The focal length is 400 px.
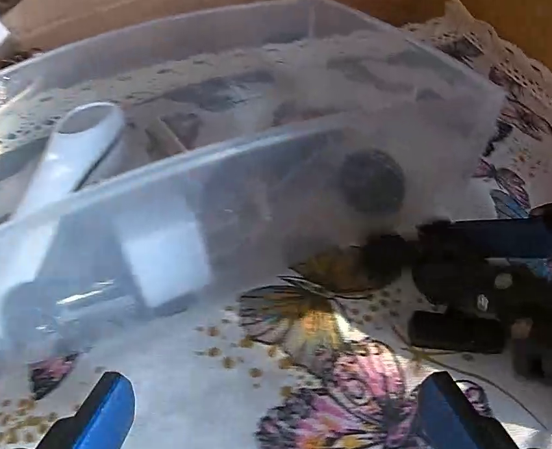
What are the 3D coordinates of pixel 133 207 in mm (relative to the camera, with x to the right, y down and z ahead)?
(-40, -5, 109)

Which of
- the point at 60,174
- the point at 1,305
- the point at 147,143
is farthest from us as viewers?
the point at 147,143

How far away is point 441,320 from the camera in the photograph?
148mm

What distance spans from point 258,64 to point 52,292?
26.2cm

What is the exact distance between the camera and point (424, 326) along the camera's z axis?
0.147m

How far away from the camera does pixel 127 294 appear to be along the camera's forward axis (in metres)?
0.136

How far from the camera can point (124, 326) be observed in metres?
0.147

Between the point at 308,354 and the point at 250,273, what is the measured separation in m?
0.042

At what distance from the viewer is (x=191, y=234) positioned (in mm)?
130

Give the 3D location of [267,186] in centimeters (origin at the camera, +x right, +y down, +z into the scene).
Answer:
(-0.3, -1.2, 13.0)

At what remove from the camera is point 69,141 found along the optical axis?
18.0 centimetres

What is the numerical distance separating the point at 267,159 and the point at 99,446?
0.306ft

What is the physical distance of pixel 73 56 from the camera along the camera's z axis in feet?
0.665

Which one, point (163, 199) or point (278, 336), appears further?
point (278, 336)

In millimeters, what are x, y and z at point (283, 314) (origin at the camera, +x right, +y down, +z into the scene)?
(3, 35, 154)

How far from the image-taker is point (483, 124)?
164mm

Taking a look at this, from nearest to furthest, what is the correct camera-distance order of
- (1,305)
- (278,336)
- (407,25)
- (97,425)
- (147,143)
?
(97,425) → (1,305) → (278,336) → (147,143) → (407,25)

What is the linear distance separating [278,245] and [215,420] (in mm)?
71

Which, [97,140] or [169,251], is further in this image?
[97,140]

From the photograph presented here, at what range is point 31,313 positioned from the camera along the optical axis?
11.6 centimetres

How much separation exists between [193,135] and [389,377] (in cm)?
18.2

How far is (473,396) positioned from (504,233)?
74 mm

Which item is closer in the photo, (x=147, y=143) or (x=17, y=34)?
(x=147, y=143)
